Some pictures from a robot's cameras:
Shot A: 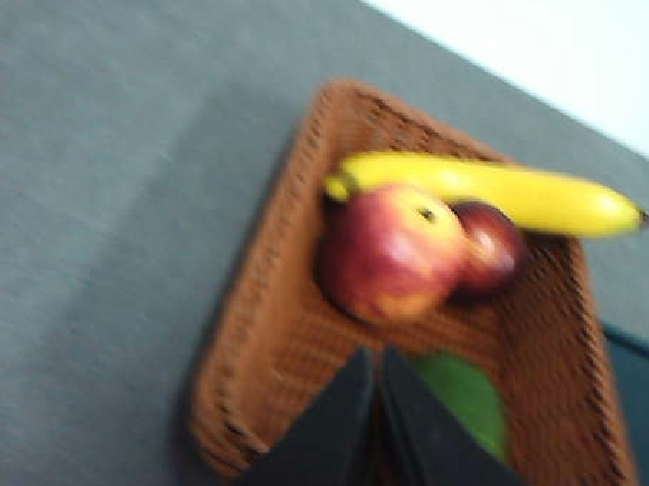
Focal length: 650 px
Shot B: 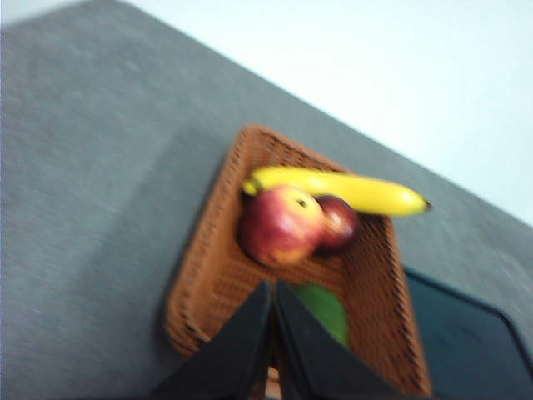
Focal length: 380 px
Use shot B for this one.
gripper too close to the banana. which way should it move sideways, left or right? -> left
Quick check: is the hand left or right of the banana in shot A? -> left
